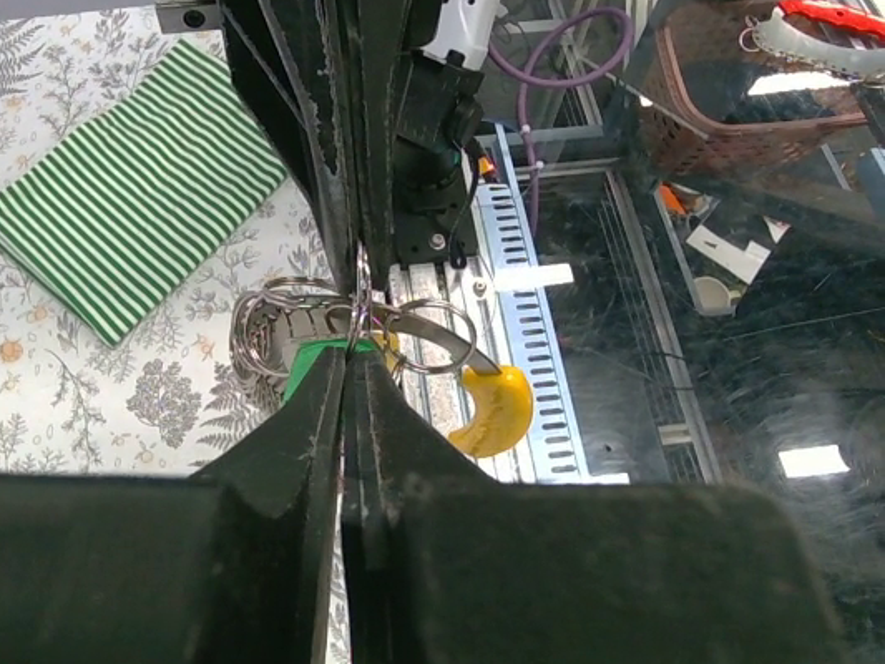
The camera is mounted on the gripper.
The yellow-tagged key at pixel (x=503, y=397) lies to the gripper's right.
